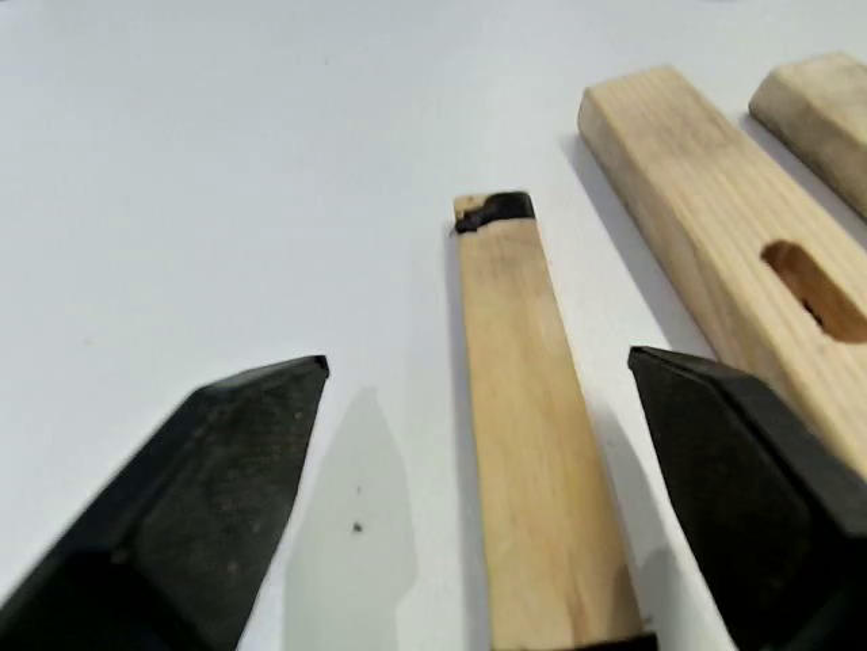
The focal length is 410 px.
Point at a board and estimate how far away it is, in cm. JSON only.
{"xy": [760, 263], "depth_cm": 11.3}
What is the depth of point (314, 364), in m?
0.091
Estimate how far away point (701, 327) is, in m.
0.126
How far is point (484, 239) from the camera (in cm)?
13.4
